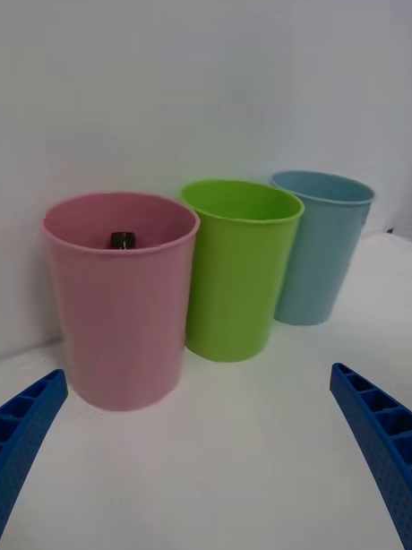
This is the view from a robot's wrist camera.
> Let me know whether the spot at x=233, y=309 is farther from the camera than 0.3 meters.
Yes.
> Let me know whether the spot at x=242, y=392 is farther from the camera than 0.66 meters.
No.
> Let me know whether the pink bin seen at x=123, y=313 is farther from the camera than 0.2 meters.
Yes.
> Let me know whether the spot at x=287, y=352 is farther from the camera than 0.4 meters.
Yes.
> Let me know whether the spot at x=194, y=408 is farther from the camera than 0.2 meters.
Yes.
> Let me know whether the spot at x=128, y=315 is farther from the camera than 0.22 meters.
Yes.
